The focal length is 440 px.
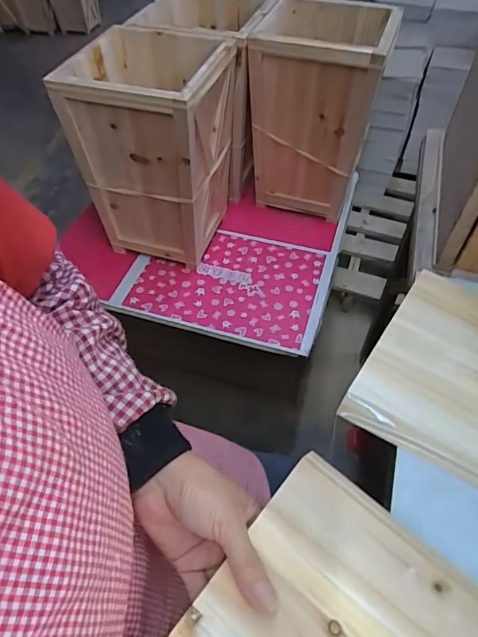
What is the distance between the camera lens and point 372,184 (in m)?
1.638

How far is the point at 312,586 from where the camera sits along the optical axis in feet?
1.045

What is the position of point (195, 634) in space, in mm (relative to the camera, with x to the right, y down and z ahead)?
(-30, 213, 300)

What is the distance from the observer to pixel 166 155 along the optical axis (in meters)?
0.734

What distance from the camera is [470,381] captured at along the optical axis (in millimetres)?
446

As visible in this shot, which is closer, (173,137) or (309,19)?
(173,137)

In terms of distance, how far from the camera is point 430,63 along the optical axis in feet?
4.832

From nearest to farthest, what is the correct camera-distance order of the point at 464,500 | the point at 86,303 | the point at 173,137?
1. the point at 86,303
2. the point at 464,500
3. the point at 173,137

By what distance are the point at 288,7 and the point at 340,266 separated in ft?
2.437

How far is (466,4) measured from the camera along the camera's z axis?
4.981 feet

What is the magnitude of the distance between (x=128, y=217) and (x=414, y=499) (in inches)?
28.25

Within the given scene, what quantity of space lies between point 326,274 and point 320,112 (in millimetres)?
323

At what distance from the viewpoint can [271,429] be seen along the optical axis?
48.12 inches

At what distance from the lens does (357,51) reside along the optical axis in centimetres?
74.0

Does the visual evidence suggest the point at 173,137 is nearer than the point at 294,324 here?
Yes

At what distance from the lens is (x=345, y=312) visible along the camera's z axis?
141.1 cm

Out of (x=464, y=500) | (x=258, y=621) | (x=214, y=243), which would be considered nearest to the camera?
(x=258, y=621)

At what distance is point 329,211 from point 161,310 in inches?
18.05

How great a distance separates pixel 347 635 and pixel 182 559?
0.423ft

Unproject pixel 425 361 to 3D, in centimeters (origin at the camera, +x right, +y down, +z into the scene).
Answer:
(19.2, 4.4, 46.0)

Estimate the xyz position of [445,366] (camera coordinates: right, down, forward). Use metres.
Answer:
(0.211, 0.048, 0.456)

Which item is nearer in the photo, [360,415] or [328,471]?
[328,471]

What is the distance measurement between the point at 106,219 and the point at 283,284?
39.4 cm
